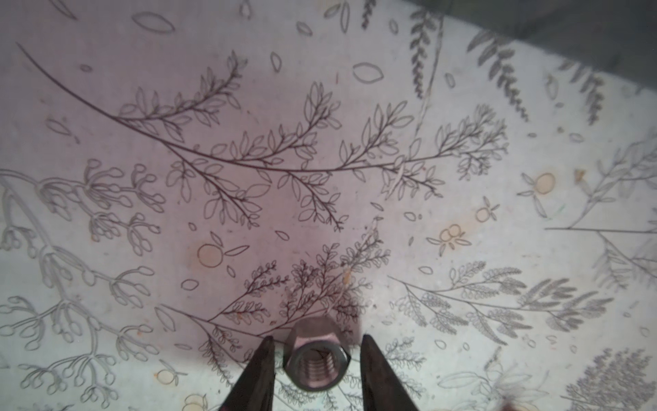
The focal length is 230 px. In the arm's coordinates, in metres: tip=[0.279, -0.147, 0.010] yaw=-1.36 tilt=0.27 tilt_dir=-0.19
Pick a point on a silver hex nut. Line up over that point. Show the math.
Silver hex nut: pixel (317, 358)
Going straight down, the gripper lands at: (316, 346)
Offset right in the image ≈ 0.001 m
Offset up in the image ≈ -0.006 m
Image right, in the arm's axes = (cos(yaw), sin(yaw)) = (cos(-1.36), sin(-1.36)) = (0.209, -0.978)
Image up, in the arm's axes = (-sin(yaw), cos(yaw)) = (0.978, 0.209)
Move = offset right · image right + offset up · image up = 0.001 · (0.209, -0.978) + (-0.006) · (0.978, 0.209) = (-0.006, -0.002) m
Target = tip + move = (0.279, -0.147) + (-0.006, -0.002) = (0.273, -0.149) m
Length of the move = √((-0.006)² + (-0.002)²) = 0.006 m
Lined up before the move (within 0.02 m)? 0.006 < 0.02, so yes
